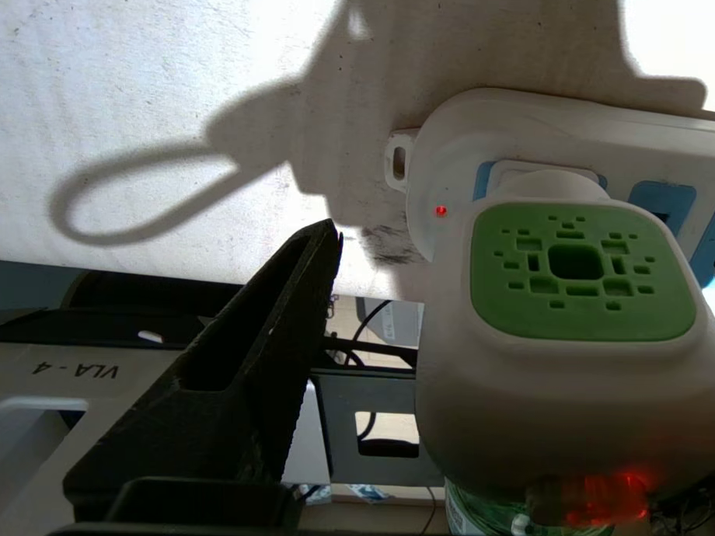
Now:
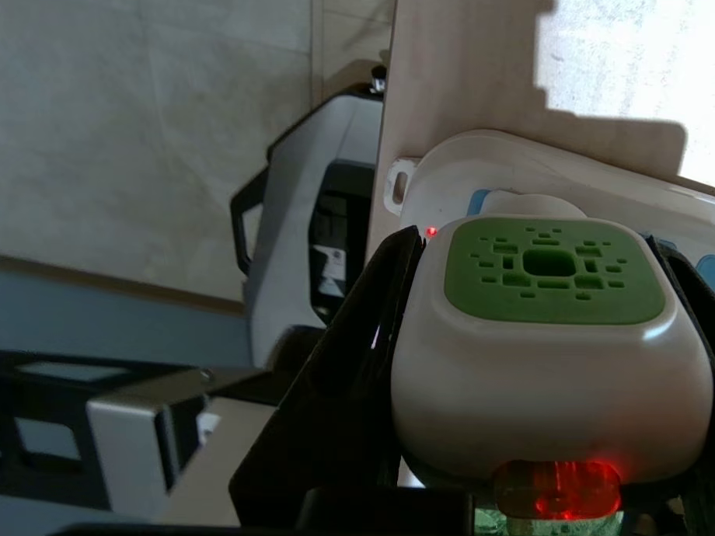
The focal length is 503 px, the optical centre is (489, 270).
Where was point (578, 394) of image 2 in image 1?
moved
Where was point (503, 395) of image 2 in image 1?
moved
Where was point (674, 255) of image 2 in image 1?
on the gripper
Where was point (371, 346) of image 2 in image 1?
on the gripper
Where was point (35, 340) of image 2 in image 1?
out of view
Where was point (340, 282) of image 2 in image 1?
hidden
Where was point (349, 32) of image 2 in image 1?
out of view
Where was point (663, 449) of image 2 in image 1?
on the gripper
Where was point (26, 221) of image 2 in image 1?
out of view
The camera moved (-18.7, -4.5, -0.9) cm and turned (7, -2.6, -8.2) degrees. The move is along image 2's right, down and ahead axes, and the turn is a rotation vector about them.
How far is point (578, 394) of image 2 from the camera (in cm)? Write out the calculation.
Same point in image 1: it moved, so can't triangulate
Depth ≈ 7.1 cm
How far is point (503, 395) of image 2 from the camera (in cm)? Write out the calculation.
Same point in image 1: it moved, so can't triangulate
Depth ≈ 7.1 cm
